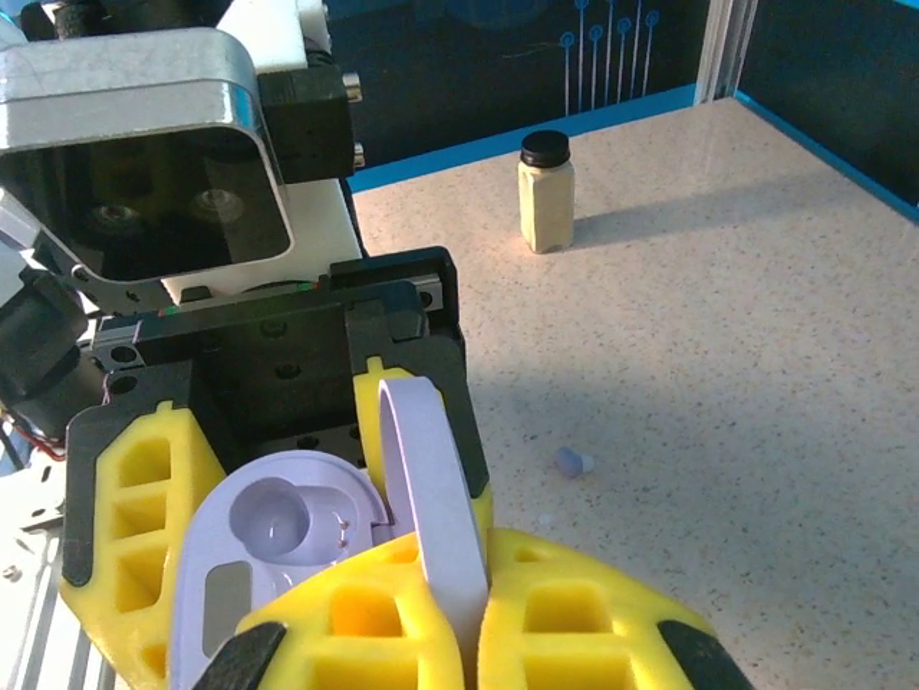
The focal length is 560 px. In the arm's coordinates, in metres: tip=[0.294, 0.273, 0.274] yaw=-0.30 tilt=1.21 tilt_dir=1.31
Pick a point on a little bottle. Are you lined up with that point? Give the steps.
Little bottle: at (543, 171)
Going straight down, the gripper lands at: (469, 559)
Gap right in the image ≈ 0.050 m
Gap up in the image ≈ 0.406 m
Image right, in the arm's axes = (cos(yaw), sin(yaw)) = (cos(-0.30), sin(-0.30)) = (0.955, -0.296)
Image up, in the arm's axes = (-sin(yaw), cos(yaw)) = (0.296, 0.955)
Move = gap right × image right + gap up × image up = 0.050 × (0.955, -0.296) + 0.406 × (0.296, 0.955) = (0.168, 0.373) m
New position = tip + move = (0.294, 0.273) + (0.168, 0.373) = (0.462, 0.646) m
Length of the move = √(0.168² + 0.373²) = 0.409 m
Lined up (within 0.02 m)? 0.409 ≥ 0.02, so no
